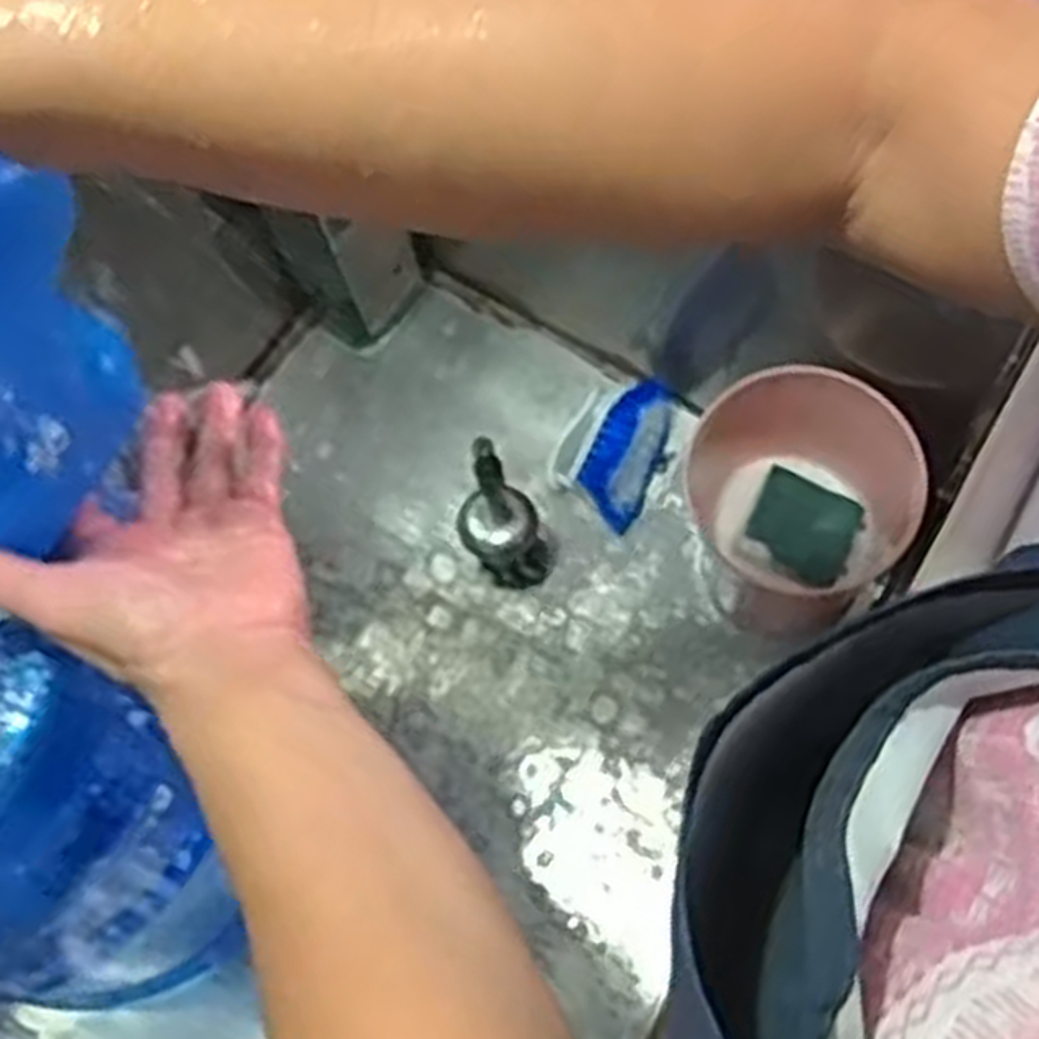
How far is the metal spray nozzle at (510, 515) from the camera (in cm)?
87.0
